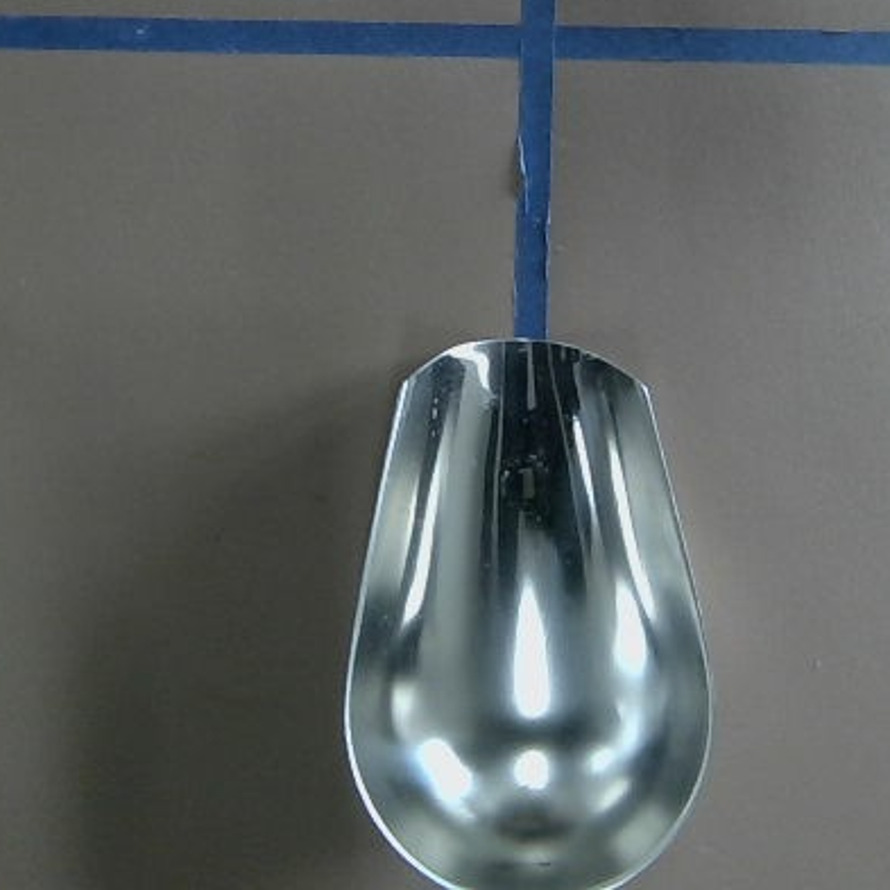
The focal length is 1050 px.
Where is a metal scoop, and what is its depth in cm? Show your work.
Location: (531, 673)
Edges: (358, 614), (698, 614)
Size in the image = 698 − 358 = 340 px
Actual size ≈ 9.4 cm
Depth = focal length × actual size / size in the image = 1050 × 9.4 / 340 = 29.0 cm
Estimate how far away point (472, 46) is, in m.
0.315
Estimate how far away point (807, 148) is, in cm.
31.6
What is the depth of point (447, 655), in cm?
29.0
